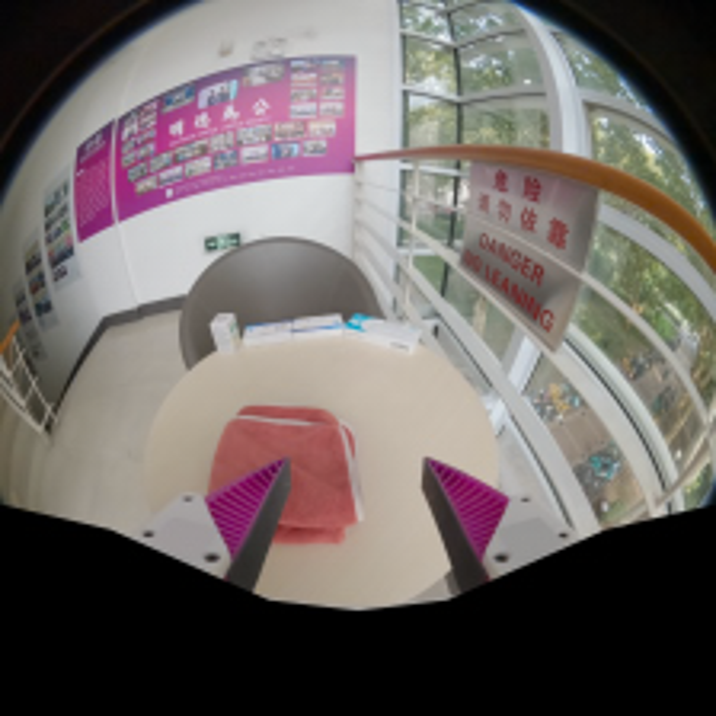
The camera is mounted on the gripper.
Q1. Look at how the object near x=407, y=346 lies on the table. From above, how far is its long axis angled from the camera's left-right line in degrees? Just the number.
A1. 20

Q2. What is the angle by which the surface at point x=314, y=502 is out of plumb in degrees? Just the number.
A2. 66

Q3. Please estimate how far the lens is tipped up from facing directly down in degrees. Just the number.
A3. 51

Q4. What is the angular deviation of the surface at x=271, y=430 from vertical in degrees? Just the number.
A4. 84

